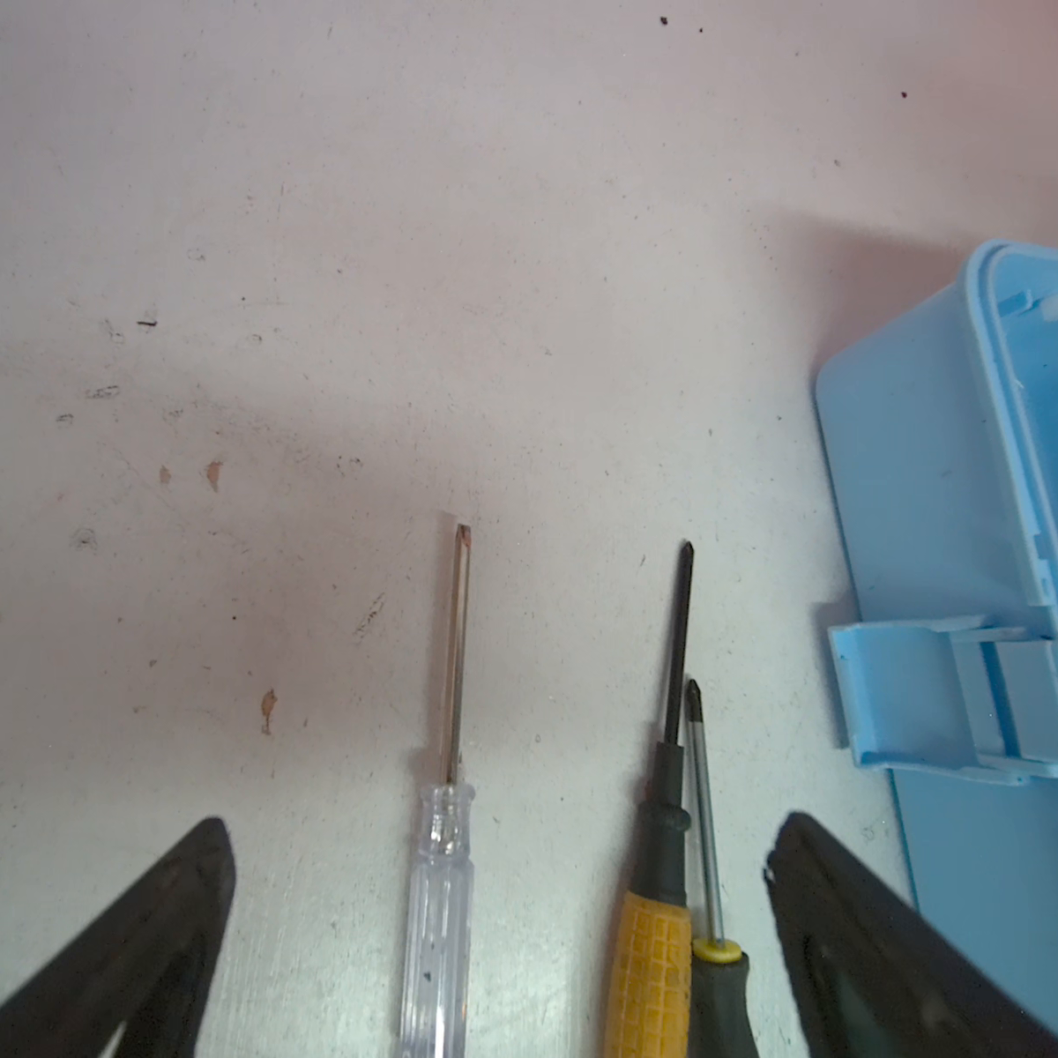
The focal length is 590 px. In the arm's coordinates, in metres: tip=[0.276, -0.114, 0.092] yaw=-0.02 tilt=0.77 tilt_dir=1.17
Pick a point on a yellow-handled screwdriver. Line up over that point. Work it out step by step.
Yellow-handled screwdriver: at (647, 1011)
Spot straight below the gripper: (392, 779)
Error right in the image ~ 0.069 m
Error up in the image ~ -0.059 m
Image right, in the arm's axes = (cos(yaw), sin(yaw)) = (cos(-0.02), sin(-0.02)) = (1.000, -0.020)
Image up, in the arm's axes = (-sin(yaw), cos(yaw)) = (0.020, 1.000)
Move = error right * image right + error up * image up = 0.069 * (1.000, -0.020) + (-0.059) * (0.020, 1.000) = (0.068, -0.060) m
Target = tip + move = (0.276, -0.114) + (0.068, -0.060) = (0.344, -0.174) m
Length of the move = sqrt(0.068**2 + (-0.060)**2) = 0.091 m
Lined up before the move (within 0.02 m)? 0.091 >= 0.02, so no
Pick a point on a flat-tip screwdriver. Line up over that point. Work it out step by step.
Flat-tip screwdriver: at (442, 872)
Spot straight below the gripper: (392, 779)
Error right in the image ~ 0.012 m
Error up in the image ~ -0.022 m
Image right, in the arm's axes = (cos(yaw), sin(yaw)) = (cos(-0.02), sin(-0.02)) = (1.000, -0.020)
Image up, in the arm's axes = (-sin(yaw), cos(yaw)) = (0.020, 1.000)
Move = error right * image right + error up * image up = 0.012 * (1.000, -0.020) + (-0.022) * (0.020, 1.000) = (0.012, -0.022) m
Target = tip + move = (0.276, -0.114) + (0.012, -0.022) = (0.288, -0.136) m
Length of the move = sqrt(0.012**2 + (-0.022)**2) = 0.025 m
Lined up before the move (within 0.02 m)? 0.025 >= 0.02, so no
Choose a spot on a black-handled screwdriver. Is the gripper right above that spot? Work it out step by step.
Black-handled screwdriver: at (718, 1019)
Spot straight below the gripper: (392, 779)
Error right in the image ~ 0.098 m
Error up in the image ~ -0.067 m
Image right, in the arm's axes = (cos(yaw), sin(yaw)) = (cos(-0.02), sin(-0.02)) = (1.000, -0.020)
Image up, in the arm's axes = (-sin(yaw), cos(yaw)) = (0.020, 1.000)
Move = error right * image right + error up * image up = 0.098 * (1.000, -0.020) + (-0.067) * (0.020, 1.000) = (0.097, -0.069) m
Target = tip + move = (0.276, -0.114) + (0.097, -0.069) = (0.373, -0.183) m
Length of the move = sqrt(0.097**2 + (-0.069)**2) = 0.119 m
Lined up (within 0.02 m)? 0.119 >= 0.02, so no
